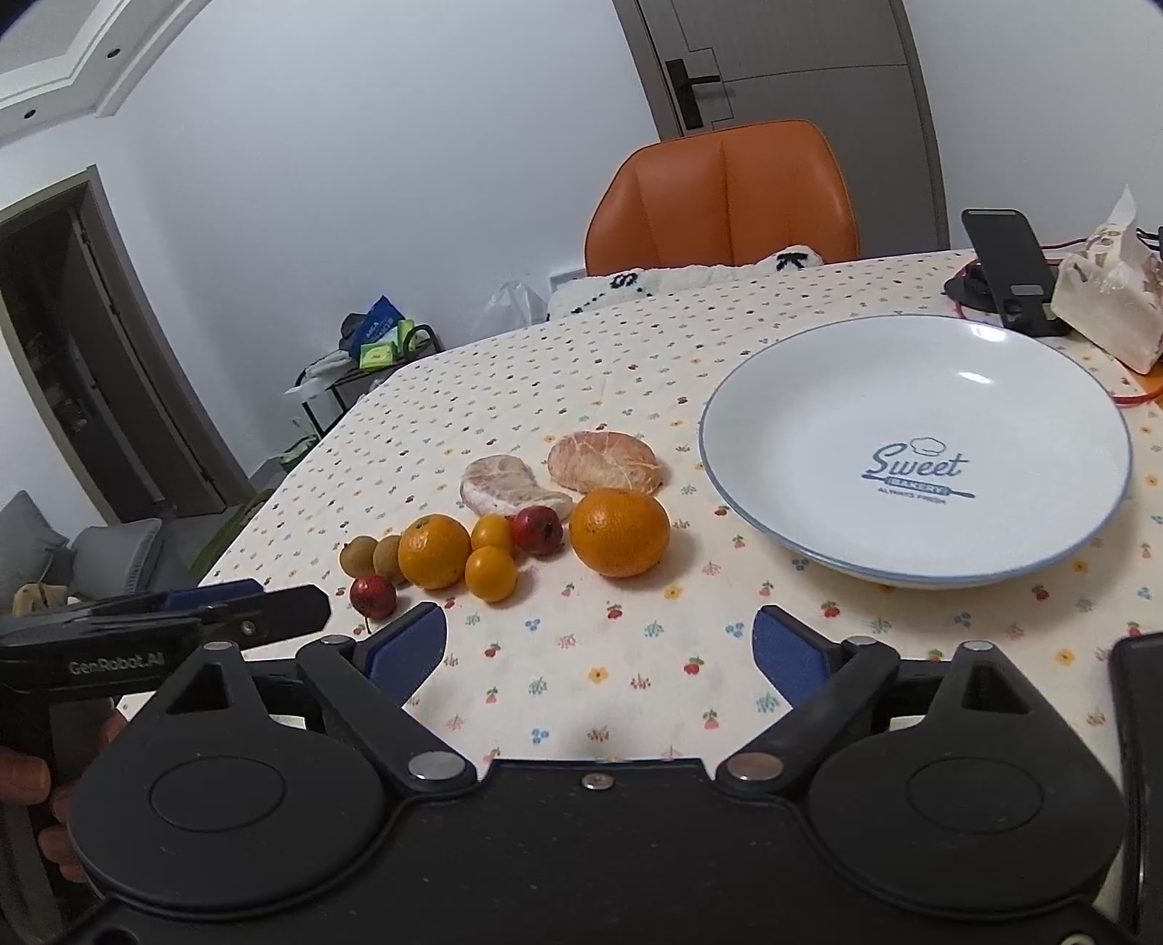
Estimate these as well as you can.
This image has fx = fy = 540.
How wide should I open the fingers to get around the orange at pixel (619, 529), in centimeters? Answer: 4.2 centimeters
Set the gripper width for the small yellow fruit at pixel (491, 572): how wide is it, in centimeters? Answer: 2.5 centimeters
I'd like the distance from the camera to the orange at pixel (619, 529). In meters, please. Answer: 0.219 meters
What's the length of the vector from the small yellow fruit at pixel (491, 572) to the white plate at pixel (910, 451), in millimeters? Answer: 209 millimeters
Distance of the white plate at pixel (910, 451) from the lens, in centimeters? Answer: 23.4 centimeters
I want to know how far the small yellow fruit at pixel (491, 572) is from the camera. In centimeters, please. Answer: 24.1 centimeters
